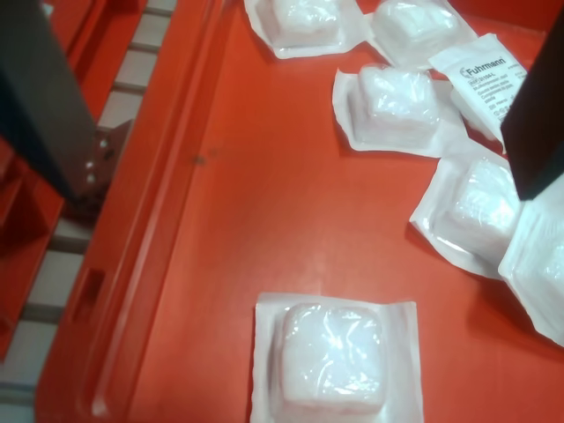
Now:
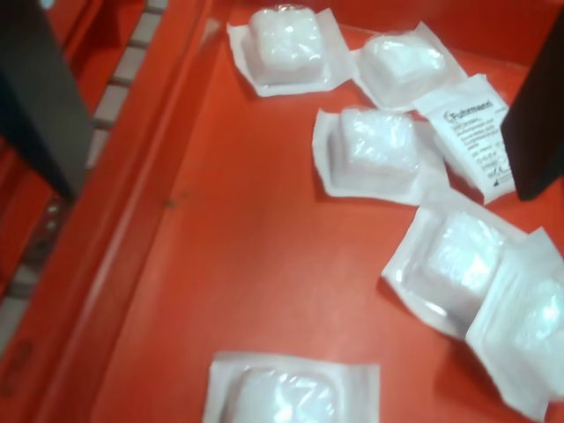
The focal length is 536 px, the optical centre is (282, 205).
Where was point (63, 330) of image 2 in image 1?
[129, 262]
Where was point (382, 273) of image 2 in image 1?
[410, 220]
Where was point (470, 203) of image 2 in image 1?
[490, 153]
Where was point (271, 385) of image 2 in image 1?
[320, 317]
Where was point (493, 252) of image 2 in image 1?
[517, 196]
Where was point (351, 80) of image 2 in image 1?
[365, 42]
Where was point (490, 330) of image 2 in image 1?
[519, 264]
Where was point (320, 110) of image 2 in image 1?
[338, 70]
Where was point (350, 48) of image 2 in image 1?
[363, 12]
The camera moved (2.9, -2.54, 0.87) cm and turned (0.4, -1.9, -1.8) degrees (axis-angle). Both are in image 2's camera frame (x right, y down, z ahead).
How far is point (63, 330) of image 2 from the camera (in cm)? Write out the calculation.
Same point in image 1: (129, 262)
Lens distortion: small
Without the rotation = (129, 262) rotated by (-0.4, 1.9, 1.8) degrees = (146, 261)
Disparity in x = 146 − 63 = 83 px
Pixels from centre = 146 − 282 = -136 px
Depth = (focal length × move right − pixels from centre × move ahead) / disparity = (536 × 2.9 − (-136) × 0.87) / 83 = (1554.4 − (-118.32)) / 83 = 1672.72 / 83 = 20.2 cm
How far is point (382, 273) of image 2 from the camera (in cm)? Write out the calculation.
Same point in image 1: (410, 220)
Lens distortion: small
Without the rotation = (410, 220) rotated by (-0.4, 1.9, 1.8) degrees = (428, 228)
Disparity in x = 428 − 382 = 46 px
Pixels from centre = 428 − 282 = 146 px
Depth = (focal length × move right − pixels from centre × move ahead) / disparity = (536 × 2.9 − 146 × 0.87) / 46 = (1554.4 − 127.02) / 46 = 1427.38 / 46 = 31.0 cm
